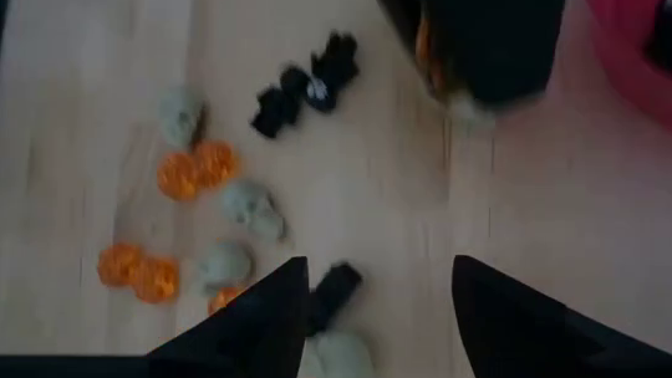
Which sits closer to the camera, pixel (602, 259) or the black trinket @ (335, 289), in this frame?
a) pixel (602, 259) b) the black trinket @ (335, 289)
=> a) pixel (602, 259)
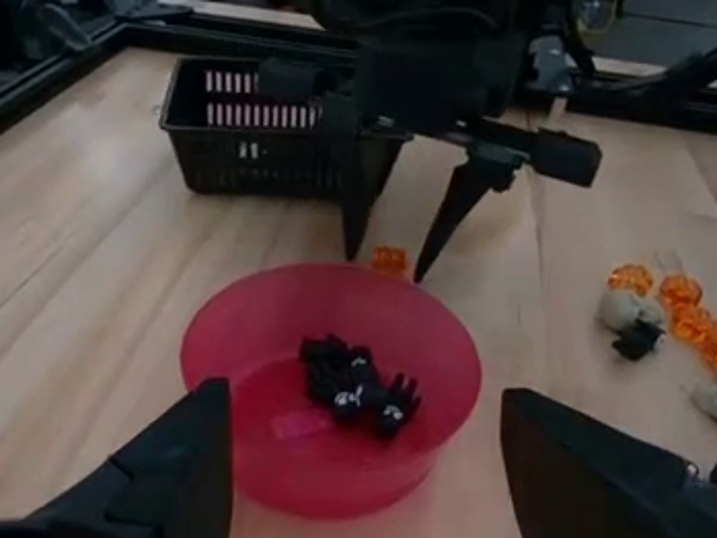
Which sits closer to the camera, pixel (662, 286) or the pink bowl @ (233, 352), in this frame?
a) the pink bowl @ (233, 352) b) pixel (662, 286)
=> a) the pink bowl @ (233, 352)
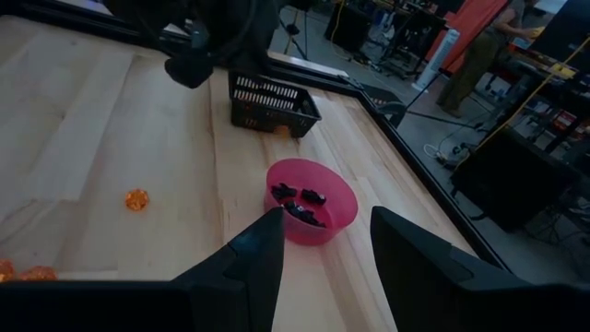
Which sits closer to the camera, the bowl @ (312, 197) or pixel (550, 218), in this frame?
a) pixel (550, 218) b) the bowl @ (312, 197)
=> b) the bowl @ (312, 197)
